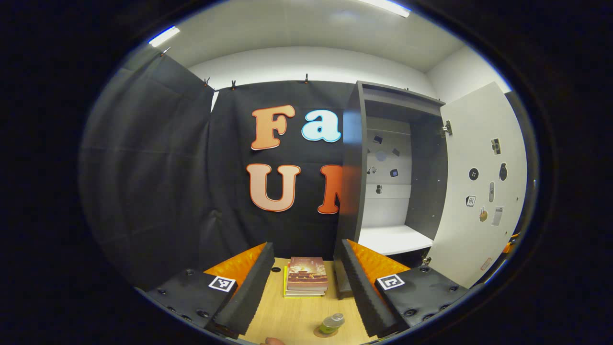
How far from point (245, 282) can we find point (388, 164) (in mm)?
770

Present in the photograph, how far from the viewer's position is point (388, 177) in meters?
0.676

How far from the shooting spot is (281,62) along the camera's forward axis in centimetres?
102.1

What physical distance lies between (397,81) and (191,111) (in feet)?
6.028

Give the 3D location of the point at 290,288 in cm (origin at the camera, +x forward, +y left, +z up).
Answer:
(45.4, 6.0, -52.3)

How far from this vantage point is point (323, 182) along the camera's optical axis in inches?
33.29

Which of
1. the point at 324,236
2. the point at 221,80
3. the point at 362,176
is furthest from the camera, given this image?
the point at 221,80

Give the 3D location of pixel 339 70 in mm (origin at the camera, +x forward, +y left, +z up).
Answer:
(1042, -308, 1050)

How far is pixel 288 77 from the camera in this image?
1.019 metres

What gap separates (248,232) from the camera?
0.907 metres

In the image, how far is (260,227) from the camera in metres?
0.887

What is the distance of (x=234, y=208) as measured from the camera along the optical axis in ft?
3.047

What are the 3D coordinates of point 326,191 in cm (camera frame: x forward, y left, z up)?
(82.5, -11.6, -10.7)

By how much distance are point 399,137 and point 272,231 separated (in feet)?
3.138

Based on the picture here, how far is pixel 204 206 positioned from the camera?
2.620 ft

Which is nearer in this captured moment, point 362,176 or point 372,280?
point 372,280

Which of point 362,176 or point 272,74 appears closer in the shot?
point 362,176

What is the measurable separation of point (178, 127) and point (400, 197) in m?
1.266

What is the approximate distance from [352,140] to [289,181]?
0.464 meters

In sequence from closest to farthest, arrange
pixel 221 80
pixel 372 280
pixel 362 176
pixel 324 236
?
pixel 372 280, pixel 362 176, pixel 324 236, pixel 221 80

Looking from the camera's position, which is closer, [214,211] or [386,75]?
[214,211]

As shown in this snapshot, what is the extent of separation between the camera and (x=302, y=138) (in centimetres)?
88.5

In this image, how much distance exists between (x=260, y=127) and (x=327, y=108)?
45.4 centimetres
